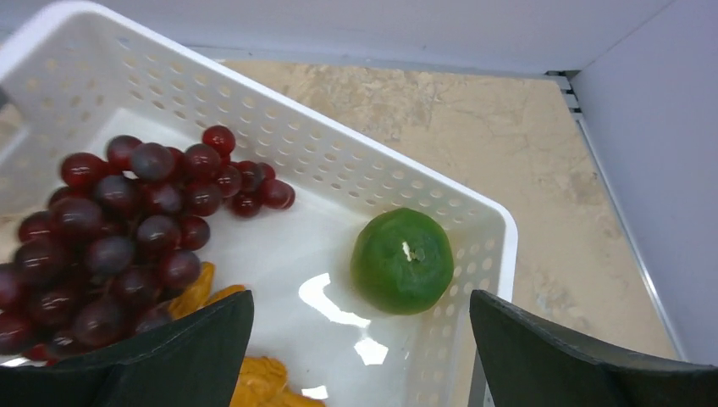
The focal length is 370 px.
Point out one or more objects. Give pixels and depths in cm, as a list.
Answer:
- dark red grapes (127,229): 18.0 cm
- basket (339,149): 23.8 cm
- green round fruit (402,261): 23.7 cm

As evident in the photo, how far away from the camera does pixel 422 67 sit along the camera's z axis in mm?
405

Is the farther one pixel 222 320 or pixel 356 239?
pixel 356 239

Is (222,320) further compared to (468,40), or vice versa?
(468,40)

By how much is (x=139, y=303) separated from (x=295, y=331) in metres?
0.10

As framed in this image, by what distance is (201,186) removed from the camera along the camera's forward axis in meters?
0.21

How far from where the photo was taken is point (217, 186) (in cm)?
21.4

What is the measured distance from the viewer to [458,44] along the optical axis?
1.303 ft

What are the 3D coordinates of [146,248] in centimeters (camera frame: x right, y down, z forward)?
(-10.9, 2.0, 18.2)

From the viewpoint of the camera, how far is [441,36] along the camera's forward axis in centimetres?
38.0

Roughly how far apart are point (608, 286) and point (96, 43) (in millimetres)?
473

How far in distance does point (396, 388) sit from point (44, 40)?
0.949 ft

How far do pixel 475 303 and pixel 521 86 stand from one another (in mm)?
379

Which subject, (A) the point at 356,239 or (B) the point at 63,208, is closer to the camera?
(B) the point at 63,208

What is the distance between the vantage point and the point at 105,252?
6.53 inches

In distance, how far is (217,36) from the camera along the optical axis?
0.31m

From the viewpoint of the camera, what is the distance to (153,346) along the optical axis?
0.08 m

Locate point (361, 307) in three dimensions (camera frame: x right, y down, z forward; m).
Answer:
(-0.003, 0.073, 0.272)
